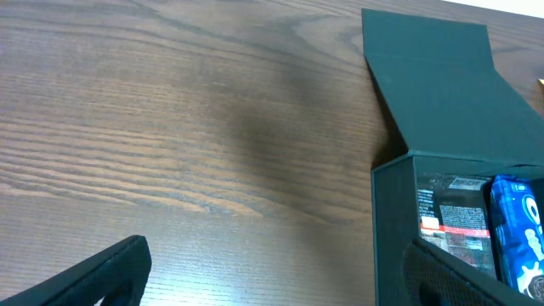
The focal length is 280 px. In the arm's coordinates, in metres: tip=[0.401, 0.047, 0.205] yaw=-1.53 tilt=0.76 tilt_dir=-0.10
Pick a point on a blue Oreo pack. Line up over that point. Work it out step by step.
Blue Oreo pack: pixel (516, 225)
Going straight down, the gripper lands at: (246, 240)
Gap right in the picture: about 0.292 m
Gap up in the picture: about 0.018 m
Picture right, in the arm's axes = (cos(yaw), sin(yaw)) = (cos(-1.53), sin(-1.53)) = (0.041, -0.999)
Picture up, in the arm's axes = (-sin(yaw), cos(yaw)) = (0.999, 0.041)
Move = gap right * picture right + gap up * picture up = 0.292 * (0.041, -0.999) + 0.018 * (0.999, 0.041) = (0.030, -0.291) m
Target = tip + move = (0.401, 0.047) + (0.030, -0.291) = (0.431, -0.244) m
Distance to move = sqrt(0.030^2 + (-0.291)^2) = 0.293 m
Already lined up (within 0.02 m)? 0.293 >= 0.02, so no
